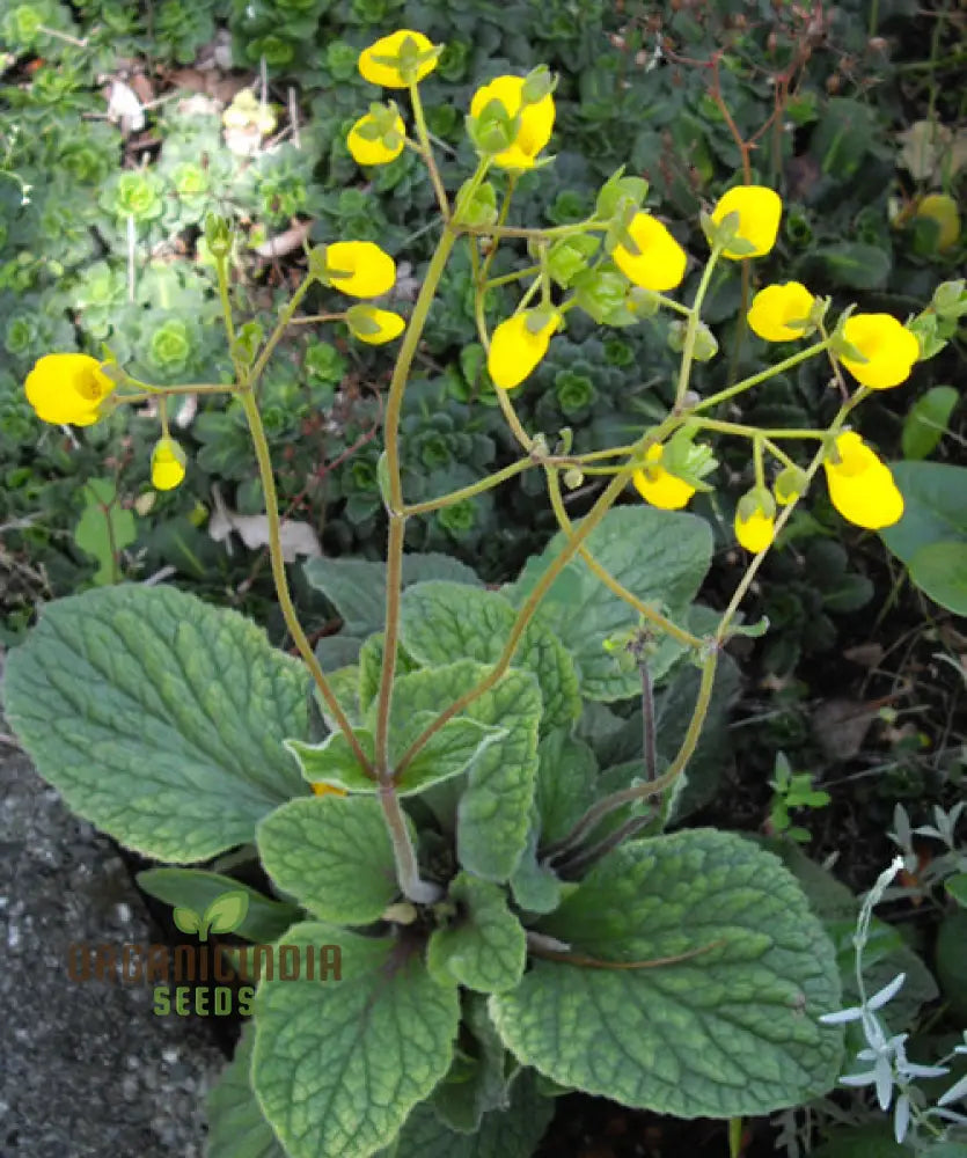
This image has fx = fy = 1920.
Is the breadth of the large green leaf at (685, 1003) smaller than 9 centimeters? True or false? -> true
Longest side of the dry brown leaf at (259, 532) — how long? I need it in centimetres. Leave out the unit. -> 3.8
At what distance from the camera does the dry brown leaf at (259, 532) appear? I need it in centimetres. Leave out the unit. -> 62.8
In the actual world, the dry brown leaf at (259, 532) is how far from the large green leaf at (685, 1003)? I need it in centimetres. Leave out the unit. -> 23.9
